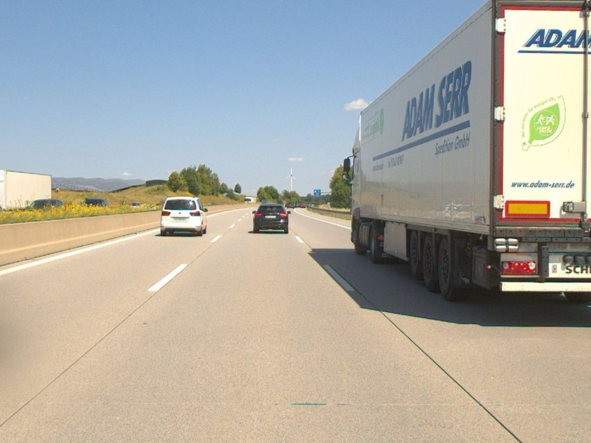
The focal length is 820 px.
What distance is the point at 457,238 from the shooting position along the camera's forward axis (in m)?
12.9

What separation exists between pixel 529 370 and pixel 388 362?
1304mm

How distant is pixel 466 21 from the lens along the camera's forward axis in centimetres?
1168

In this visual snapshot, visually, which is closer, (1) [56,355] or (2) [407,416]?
(2) [407,416]

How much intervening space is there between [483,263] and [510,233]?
197cm

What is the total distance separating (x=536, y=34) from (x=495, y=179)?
182 centimetres

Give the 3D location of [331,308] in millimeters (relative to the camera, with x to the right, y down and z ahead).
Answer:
(511, 1195, 11867)

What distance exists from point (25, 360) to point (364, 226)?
53.5ft

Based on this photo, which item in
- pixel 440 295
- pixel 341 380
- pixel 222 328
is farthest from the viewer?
pixel 440 295

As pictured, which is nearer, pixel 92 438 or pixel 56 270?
pixel 92 438

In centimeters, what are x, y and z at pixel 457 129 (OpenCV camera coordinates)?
(239, -129, 1219)

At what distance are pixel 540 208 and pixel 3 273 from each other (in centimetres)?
1180

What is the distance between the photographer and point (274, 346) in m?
8.75

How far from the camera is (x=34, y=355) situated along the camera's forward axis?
8.12 metres

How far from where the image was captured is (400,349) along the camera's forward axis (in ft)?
28.5

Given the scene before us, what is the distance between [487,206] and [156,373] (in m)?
5.12

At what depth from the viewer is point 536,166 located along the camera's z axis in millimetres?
9278

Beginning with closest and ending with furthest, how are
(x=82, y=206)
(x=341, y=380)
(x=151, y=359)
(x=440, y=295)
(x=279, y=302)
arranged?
(x=341, y=380) < (x=151, y=359) < (x=279, y=302) < (x=440, y=295) < (x=82, y=206)

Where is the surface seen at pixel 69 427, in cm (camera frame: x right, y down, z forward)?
(-152, 131, 552)

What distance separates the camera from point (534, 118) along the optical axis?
9.28 meters

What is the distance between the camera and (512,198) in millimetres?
9611

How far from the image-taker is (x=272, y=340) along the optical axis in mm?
9254

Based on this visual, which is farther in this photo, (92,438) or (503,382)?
(503,382)
